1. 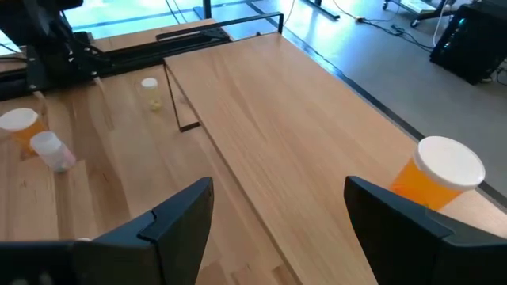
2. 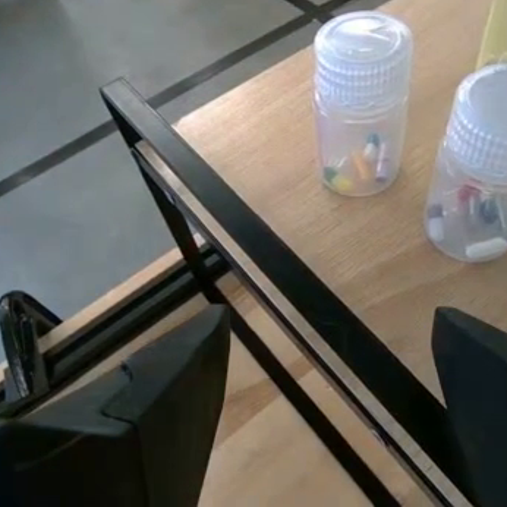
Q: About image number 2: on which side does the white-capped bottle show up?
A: right
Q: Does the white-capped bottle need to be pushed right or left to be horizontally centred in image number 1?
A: right
